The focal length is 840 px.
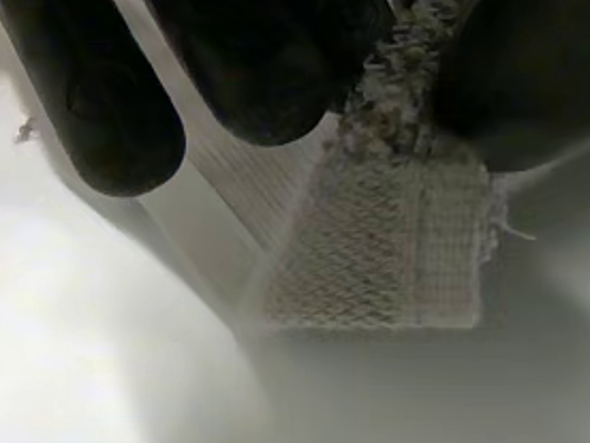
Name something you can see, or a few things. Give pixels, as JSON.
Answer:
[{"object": "towel", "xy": [392, 247]}]

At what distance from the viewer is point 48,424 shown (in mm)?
249

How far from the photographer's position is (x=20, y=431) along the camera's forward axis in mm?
253

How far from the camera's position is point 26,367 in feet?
0.894

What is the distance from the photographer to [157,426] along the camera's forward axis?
232 millimetres
